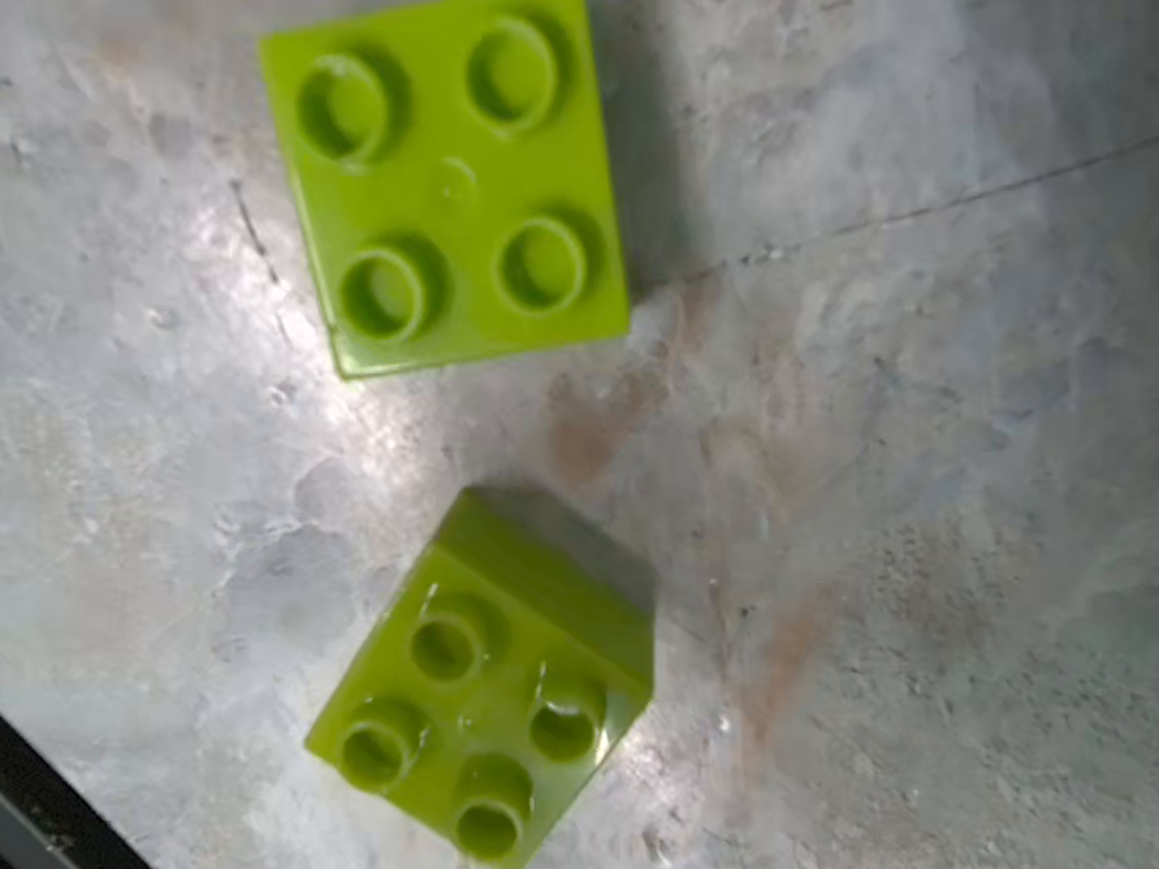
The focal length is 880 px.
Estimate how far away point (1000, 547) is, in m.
0.118
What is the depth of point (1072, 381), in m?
0.111
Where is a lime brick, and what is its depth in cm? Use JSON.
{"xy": [429, 103], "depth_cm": 8.6}
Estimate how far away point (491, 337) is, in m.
0.093
